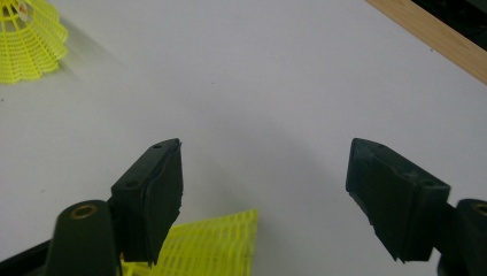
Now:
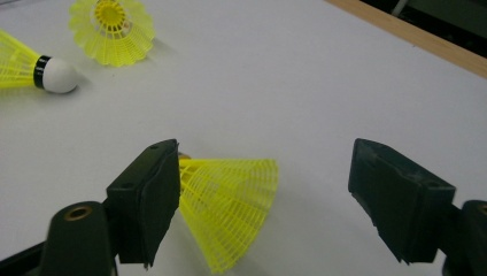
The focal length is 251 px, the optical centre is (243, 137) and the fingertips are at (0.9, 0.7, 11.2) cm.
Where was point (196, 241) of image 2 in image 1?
out of view
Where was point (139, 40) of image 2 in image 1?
[47, 38]
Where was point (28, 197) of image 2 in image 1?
out of view
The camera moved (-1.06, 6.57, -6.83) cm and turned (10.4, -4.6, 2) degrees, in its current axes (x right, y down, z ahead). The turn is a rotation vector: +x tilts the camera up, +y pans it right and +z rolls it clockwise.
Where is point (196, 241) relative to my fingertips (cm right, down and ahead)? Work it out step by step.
Match in image 1: out of view, so can't triangulate
Estimated depth ≈ 15.1 cm
Right of the camera = (x - centre x) × depth / focal length = (196 - 243) × 15.1 / 251 = -2.8 cm
Down from the camera = (y - centre y) × depth / focal length = (241 - 137) × 15.1 / 251 = 6.3 cm
Offset = (right, down, depth) - fingertips = (-2.8, 6.3, 15.1) - (0.9, 0.7, 11.2) = (-3.7, 5.6, 3.9) cm
Between the fingers? no
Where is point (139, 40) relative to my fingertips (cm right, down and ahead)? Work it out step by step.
Match in image 1: (47, 38)
Lens distortion: small
Corrected for the turn = (47, 38) rotated by (-10.4, 4.6, -2) degrees = (84, 97)
Shift in y = 97 - 40 = 57 px
Pixels from centre = 97 - 137 = -40 px
Depth = (focal length × move down - pixels from centre × move ahead) / shift = (251 × 6.57 - (-40) × (-6.83)) / 57 = (1649.07 - 273.2) / 57 = 1375.87 / 57 = 24.1 cm
Right of the camera = (x - centre x) × depth / focal length = (139 - 243) × 24.1 / 251 = -10.0 cm
Down from the camera = (y - centre y) × depth / focal length = (40 - 137) × 24.1 / 251 = -9.3 cm
Offset = (right, down, depth) - fingertips = (-10.0, -9.3, 24.1) - (0.9, 0.7, 11.2) = (-10.9, -10.0, 12.9) cm
Between the fingers? no
